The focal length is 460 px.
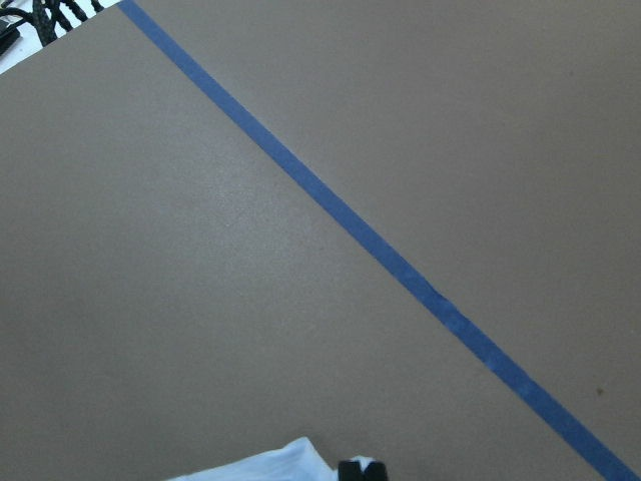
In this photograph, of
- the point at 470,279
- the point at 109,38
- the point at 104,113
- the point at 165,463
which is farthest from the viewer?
the point at 109,38

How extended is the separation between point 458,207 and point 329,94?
3.87 inches

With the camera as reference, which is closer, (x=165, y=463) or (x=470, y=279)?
(x=165, y=463)

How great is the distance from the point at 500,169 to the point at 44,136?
0.251 m

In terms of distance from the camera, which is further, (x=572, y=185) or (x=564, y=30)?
(x=564, y=30)

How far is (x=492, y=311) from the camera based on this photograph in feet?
0.689

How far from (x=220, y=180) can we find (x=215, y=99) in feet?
0.180

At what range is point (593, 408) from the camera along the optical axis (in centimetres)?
19.1

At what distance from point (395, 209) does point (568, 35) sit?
16.0 centimetres

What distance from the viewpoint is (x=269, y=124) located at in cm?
25.8

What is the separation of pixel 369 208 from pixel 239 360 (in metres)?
0.096

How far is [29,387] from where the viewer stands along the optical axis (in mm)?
204

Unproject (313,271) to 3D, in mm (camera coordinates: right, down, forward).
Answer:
(-4, 15, 221)

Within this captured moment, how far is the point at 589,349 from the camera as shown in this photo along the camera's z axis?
0.661 ft

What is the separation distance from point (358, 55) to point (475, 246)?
135 millimetres

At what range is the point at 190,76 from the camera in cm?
27.5

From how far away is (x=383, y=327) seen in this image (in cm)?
20.9

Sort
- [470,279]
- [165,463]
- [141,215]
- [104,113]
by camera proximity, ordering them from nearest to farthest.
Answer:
[165,463], [470,279], [141,215], [104,113]

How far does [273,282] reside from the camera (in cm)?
22.0

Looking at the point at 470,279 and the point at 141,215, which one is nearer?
the point at 470,279

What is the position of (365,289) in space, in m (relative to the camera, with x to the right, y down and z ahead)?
(0.020, 0.023, 0.217)

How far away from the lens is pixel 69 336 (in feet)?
0.699

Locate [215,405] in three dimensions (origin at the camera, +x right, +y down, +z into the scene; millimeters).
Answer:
(-45, 71, 198)
